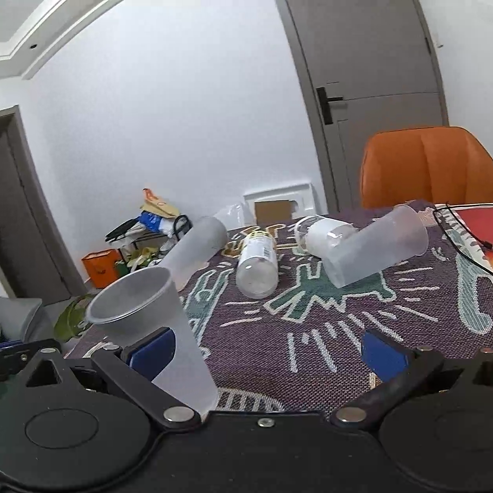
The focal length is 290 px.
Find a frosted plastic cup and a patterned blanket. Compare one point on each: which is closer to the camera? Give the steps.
Frosted plastic cup: at (398, 236), depth ≈ 37.3 cm
Patterned blanket: at (287, 350), depth ≈ 32.1 cm
Depths: 32.1 < 37.3
Answer: patterned blanket
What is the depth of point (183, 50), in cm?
146.3
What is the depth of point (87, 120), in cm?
177.9
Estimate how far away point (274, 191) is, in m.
1.811
